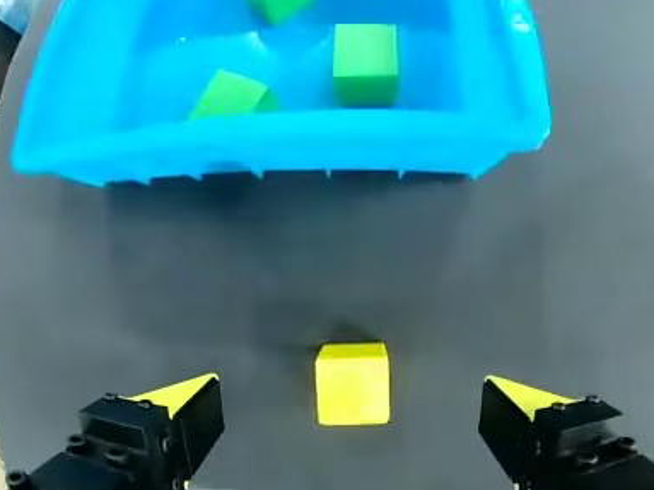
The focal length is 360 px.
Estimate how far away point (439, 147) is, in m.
0.128
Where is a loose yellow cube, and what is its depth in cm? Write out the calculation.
Pixel: (350, 383)
Opposite edges: (315, 384), (390, 384)
Span in the image = 390 - 315 = 75 px
Actual span ≈ 3.1 cm
Distance from the camera = focal length · actual span / span in the image = 360 · 3.1 / 75 = 14.9 cm
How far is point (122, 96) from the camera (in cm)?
17.7
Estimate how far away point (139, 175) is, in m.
0.163
